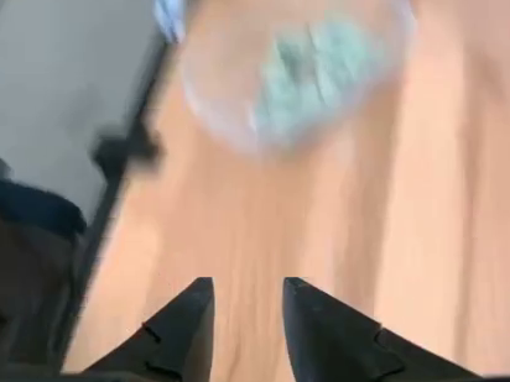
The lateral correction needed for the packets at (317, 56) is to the right.
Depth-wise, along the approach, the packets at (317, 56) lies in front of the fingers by 8.9 in.
